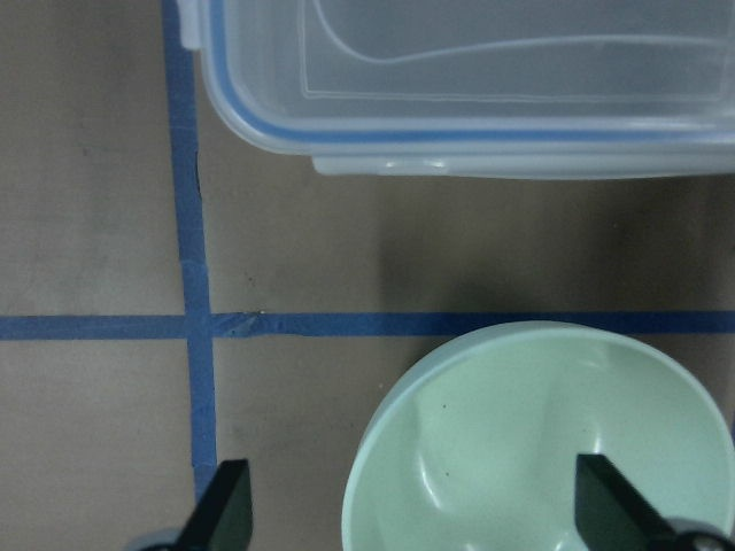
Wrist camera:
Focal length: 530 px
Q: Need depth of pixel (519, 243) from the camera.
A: 21.6 cm
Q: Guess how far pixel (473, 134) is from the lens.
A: 12.8 cm
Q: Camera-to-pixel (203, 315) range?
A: 21.5 cm
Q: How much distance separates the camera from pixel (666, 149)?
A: 13.2 cm
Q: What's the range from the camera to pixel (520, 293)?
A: 22.1 cm
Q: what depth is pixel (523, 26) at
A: 19.8 cm
